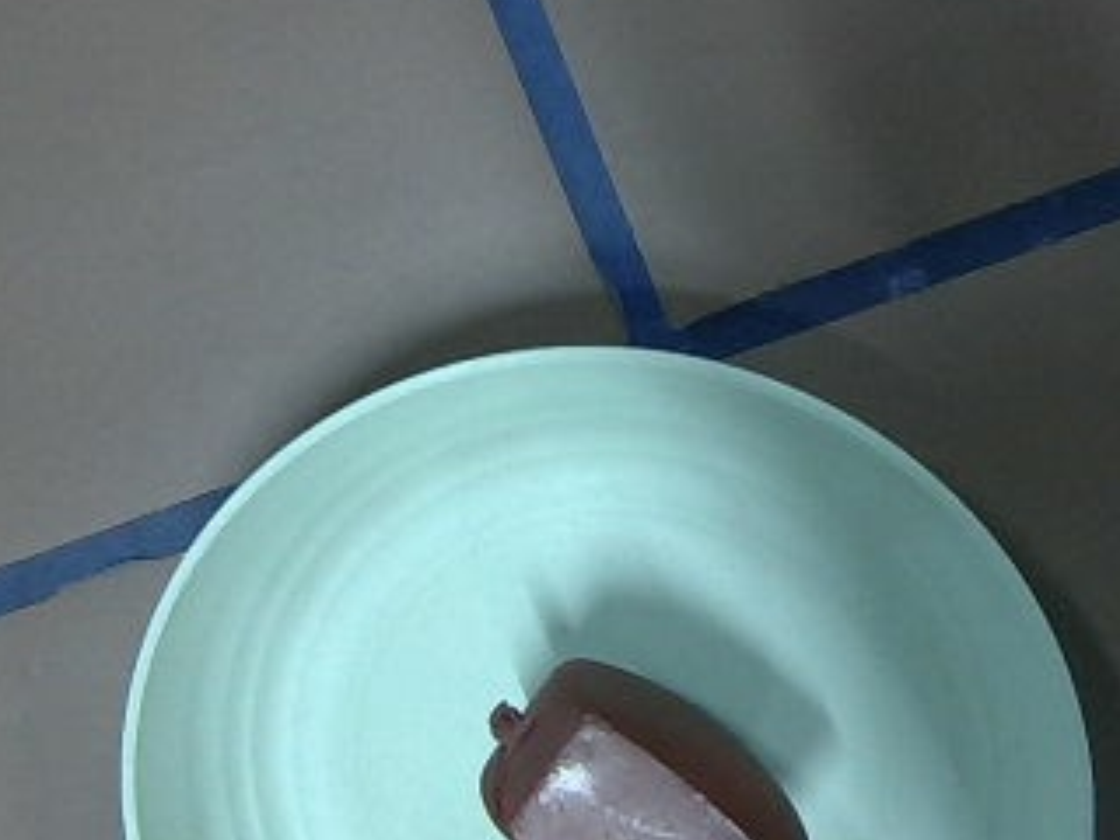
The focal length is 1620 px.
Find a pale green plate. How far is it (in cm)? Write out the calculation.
Pixel: (666, 516)
Opposite edges: (124, 764), (1086, 764)
Size in the image = 1086 - 124 = 962 px
Physical size: about 19.6 cm
Depth = focal length * physical size / size in the image = 1620 * 19.6 / 962 = 33.0 cm
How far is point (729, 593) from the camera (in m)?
0.343
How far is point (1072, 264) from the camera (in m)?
0.330
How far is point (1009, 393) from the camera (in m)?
0.336
